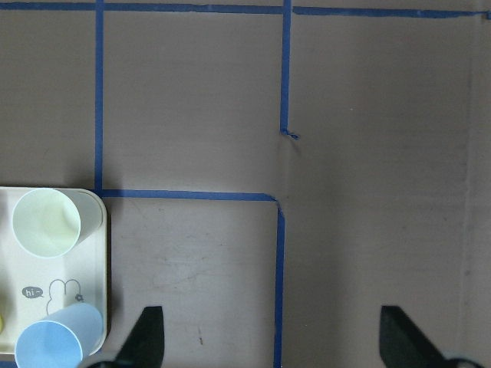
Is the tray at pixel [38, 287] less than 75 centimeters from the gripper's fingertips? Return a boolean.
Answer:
True
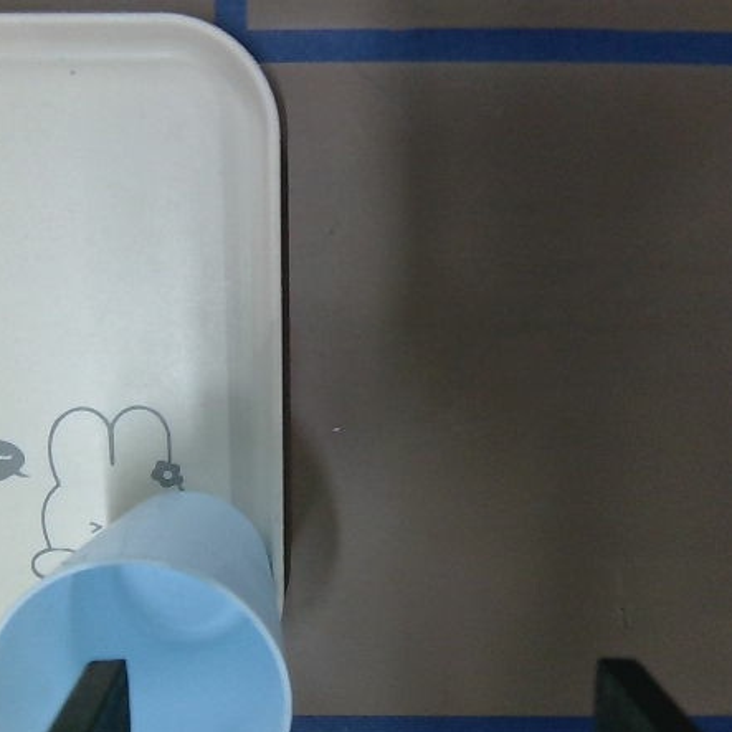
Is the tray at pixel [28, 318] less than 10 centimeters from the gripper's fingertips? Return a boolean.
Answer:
False
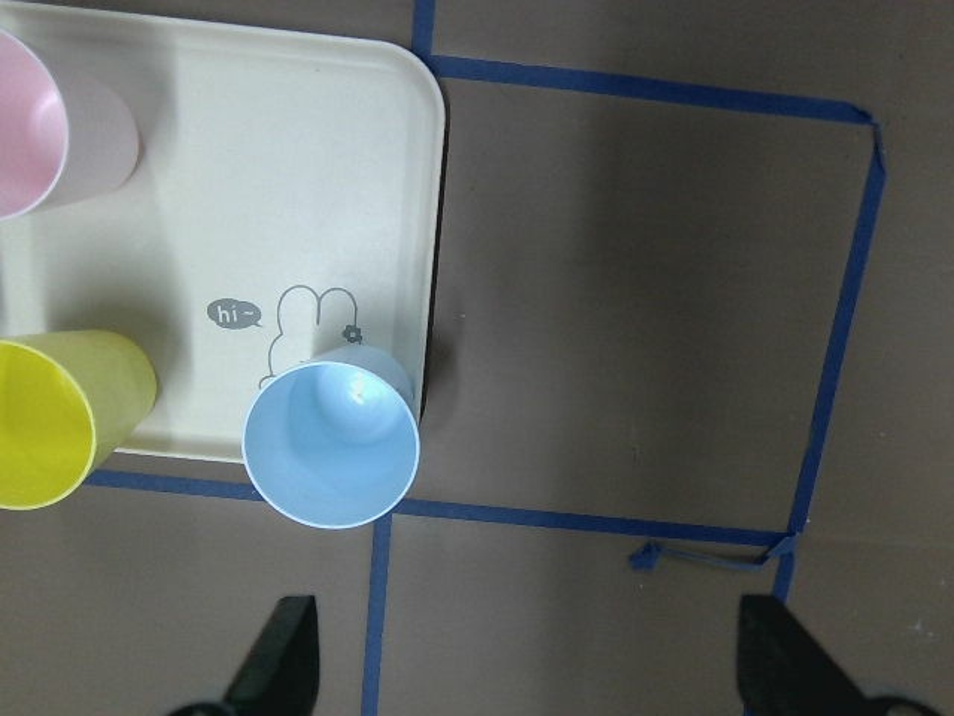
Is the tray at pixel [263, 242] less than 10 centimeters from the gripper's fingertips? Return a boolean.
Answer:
False
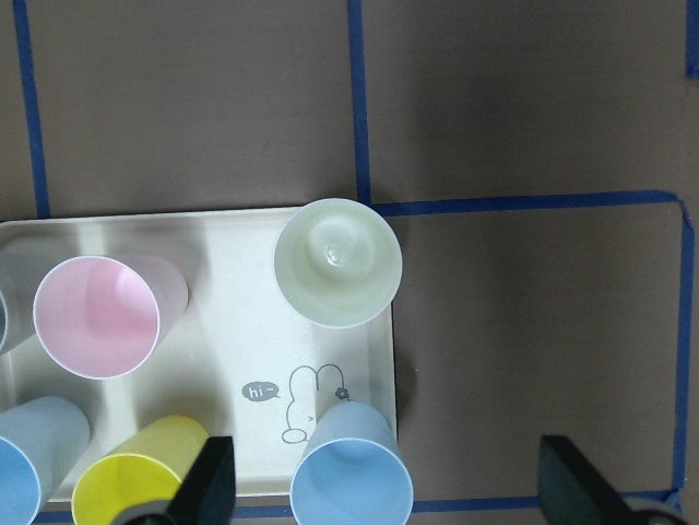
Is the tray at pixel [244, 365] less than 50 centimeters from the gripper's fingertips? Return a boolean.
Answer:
True
